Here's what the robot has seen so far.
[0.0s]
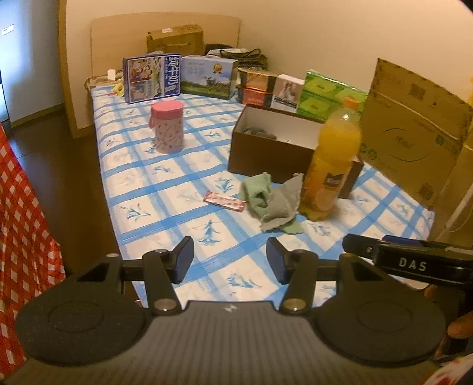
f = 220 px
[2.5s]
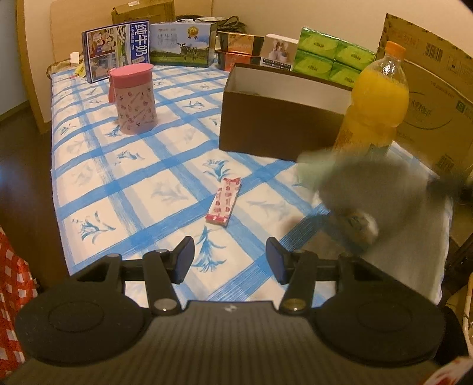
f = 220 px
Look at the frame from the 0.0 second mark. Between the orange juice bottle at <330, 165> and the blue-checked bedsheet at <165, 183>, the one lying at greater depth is the blue-checked bedsheet.
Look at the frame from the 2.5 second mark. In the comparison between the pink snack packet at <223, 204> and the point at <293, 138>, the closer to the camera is the pink snack packet at <223, 204>.
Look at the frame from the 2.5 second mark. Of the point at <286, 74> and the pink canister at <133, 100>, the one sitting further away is the point at <286, 74>.
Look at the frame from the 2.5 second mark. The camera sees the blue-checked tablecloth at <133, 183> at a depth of 32.8 centimeters.
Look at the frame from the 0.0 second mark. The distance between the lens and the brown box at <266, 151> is 51.9 centimeters.
